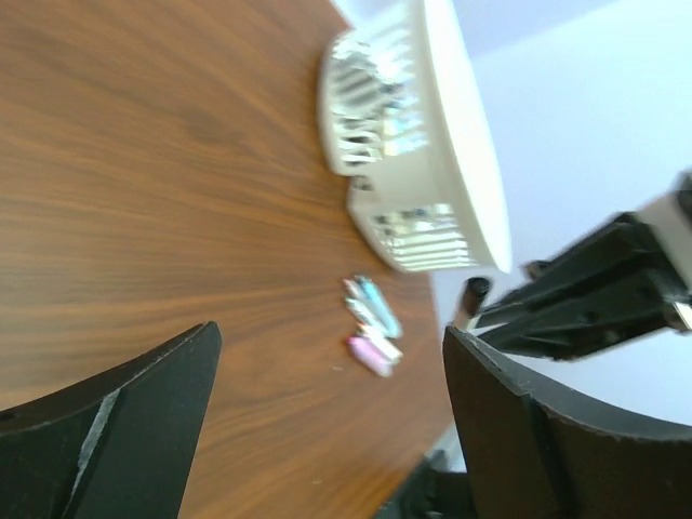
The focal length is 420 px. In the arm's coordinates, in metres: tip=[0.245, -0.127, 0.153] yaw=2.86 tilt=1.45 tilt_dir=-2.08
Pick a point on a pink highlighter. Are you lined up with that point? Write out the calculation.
Pink highlighter: at (363, 350)
Where the gripper would land, going straight down: (81, 375)
Error right in the picture ≈ 0.302 m
Error up in the picture ≈ 0.085 m
Picture right, in the arm's axes = (cos(yaw), sin(yaw)) = (cos(2.86), sin(2.86)) = (-0.961, 0.278)
Picture up, in the arm's axes = (-sin(yaw), cos(yaw)) = (-0.278, -0.961)
Move = error right × picture right + error up × picture up = 0.302 × (-0.961, 0.278) + 0.085 × (-0.278, -0.961) = (-0.314, 0.002) m
New position = tip + move = (0.245, -0.127) + (-0.314, 0.002) = (-0.069, -0.125) m
Length of the move = √((-0.314)² + 0.002²) = 0.314 m
Lined up (within 0.02 m)? 0.314 ≥ 0.02, so no
